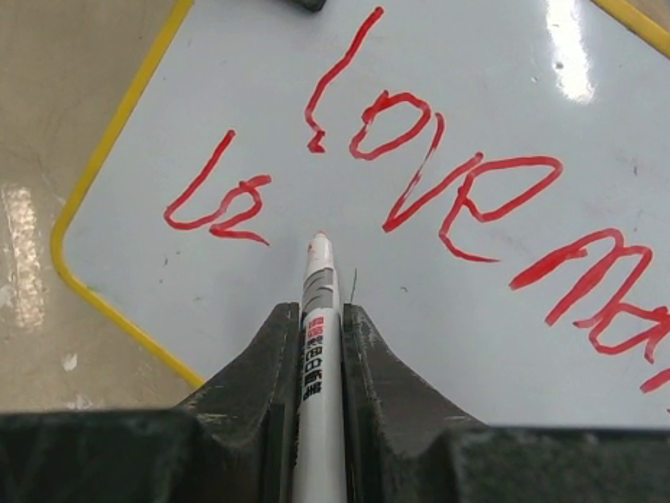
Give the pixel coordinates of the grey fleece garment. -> There isn't a grey fleece garment in this view.
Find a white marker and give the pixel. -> x=318, y=327
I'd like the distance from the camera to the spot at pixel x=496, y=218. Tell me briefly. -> 188 mm from the camera.
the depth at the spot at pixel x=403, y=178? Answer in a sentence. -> Its depth is about 191 mm.
